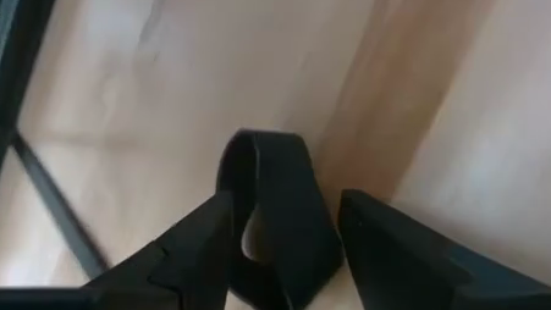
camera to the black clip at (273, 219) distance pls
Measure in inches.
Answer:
approx. 3.8 in
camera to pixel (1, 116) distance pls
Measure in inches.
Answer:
approx. 10.1 in
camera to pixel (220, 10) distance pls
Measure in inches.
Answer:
approx. 5.6 in
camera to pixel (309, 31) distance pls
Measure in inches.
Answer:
approx. 4.7 in
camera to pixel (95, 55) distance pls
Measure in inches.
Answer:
approx. 7.4 in
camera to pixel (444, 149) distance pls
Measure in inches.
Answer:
approx. 3.7 in
